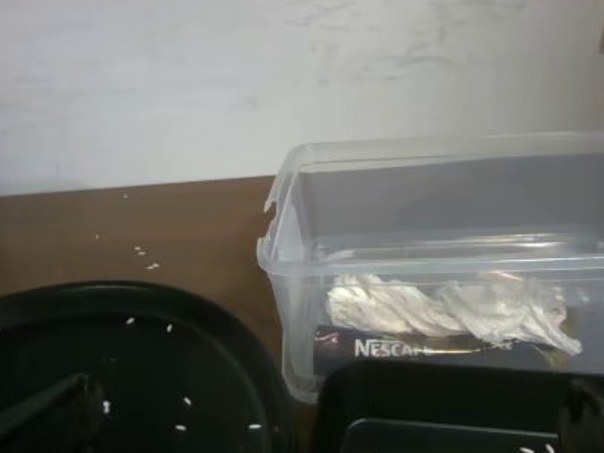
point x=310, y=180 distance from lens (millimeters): 415
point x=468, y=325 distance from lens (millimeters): 293
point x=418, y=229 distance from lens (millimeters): 443
